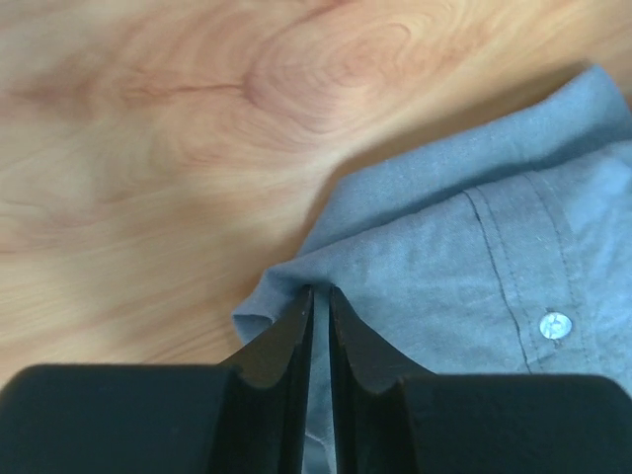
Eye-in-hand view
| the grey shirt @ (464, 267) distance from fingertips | 0.056 metres |
